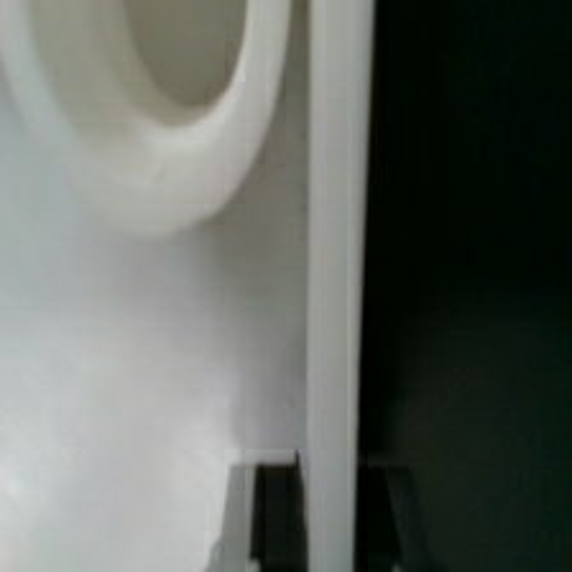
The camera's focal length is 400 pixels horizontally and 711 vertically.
The depth of the spot at [540, 277] is 0.079 m.
The depth of the spot at [450, 481] is 0.091 m.
The depth of the spot at [282, 414] is 0.108 m.
The depth of the spot at [404, 361] is 0.086 m.
The depth of the spot at [511, 154] is 0.075 m.
The depth of the spot at [491, 333] is 0.083 m.
The spot at [486, 238] sits 0.079 m from the camera.
